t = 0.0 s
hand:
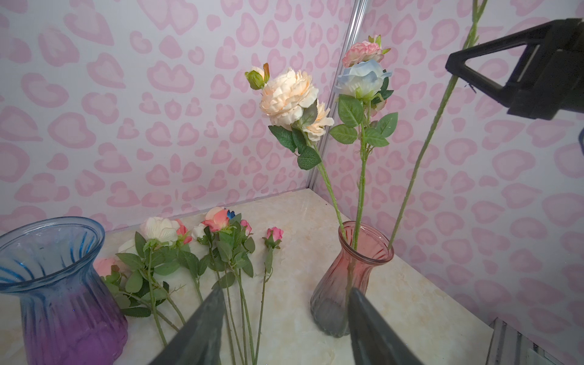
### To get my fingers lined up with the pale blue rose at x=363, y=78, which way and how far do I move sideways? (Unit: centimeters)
13.3 centimeters right

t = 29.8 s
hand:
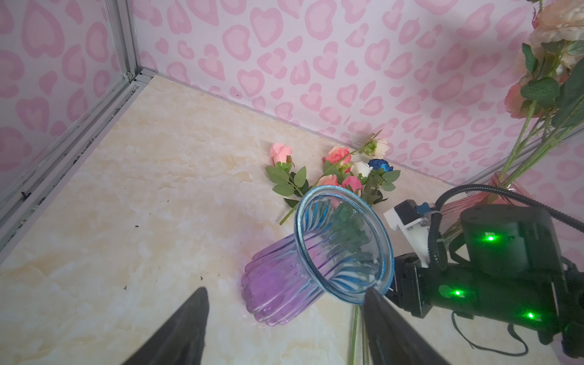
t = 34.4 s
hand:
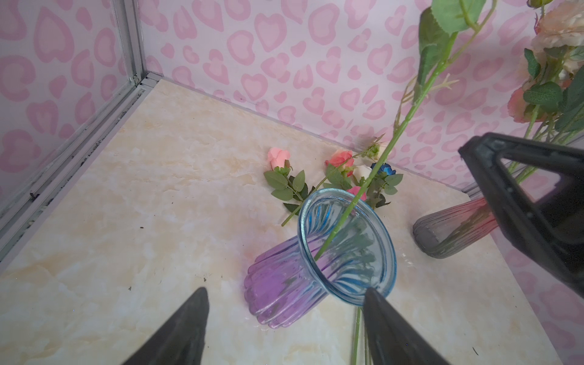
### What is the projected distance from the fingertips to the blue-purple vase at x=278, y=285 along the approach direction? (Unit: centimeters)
10.5 centimeters

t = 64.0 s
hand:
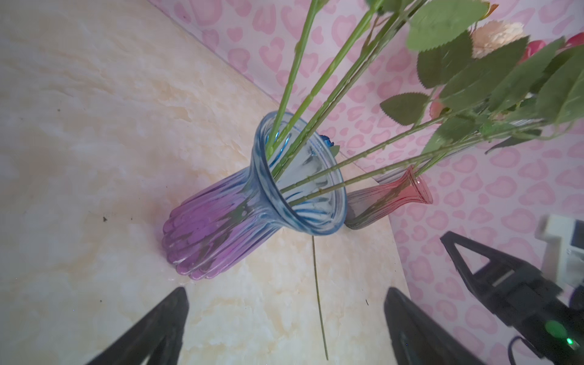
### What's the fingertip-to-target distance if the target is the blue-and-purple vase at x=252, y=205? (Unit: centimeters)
8.0 centimeters

